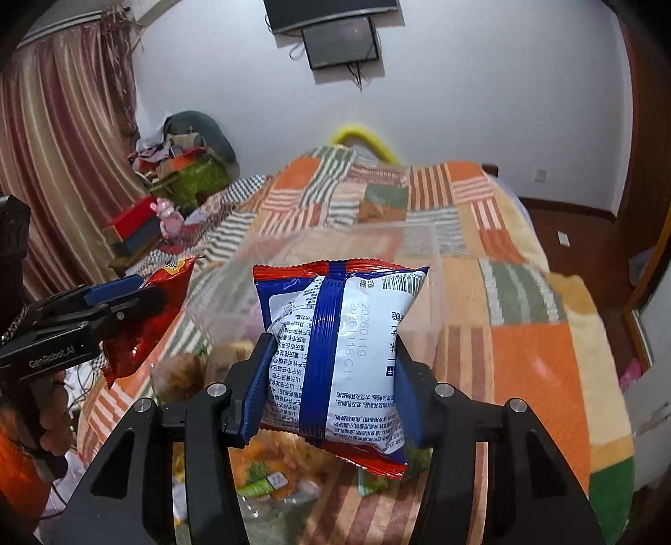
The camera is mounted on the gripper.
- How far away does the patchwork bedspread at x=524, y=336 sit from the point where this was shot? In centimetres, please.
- I'd say 19.9 cm.
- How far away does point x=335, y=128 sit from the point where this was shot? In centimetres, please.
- I'd say 141.4 cm.
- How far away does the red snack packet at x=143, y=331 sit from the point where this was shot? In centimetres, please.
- I'd say 14.2 cm.
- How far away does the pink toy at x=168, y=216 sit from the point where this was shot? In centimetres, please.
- I'd say 100.0 cm.
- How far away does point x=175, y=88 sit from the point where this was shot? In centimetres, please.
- I'd say 130.8 cm.
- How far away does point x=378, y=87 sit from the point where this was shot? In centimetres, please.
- I'd say 116.9 cm.
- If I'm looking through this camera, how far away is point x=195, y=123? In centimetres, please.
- The camera is 138.9 cm from point x=195, y=123.
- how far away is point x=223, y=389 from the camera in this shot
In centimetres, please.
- About 7.5 cm.
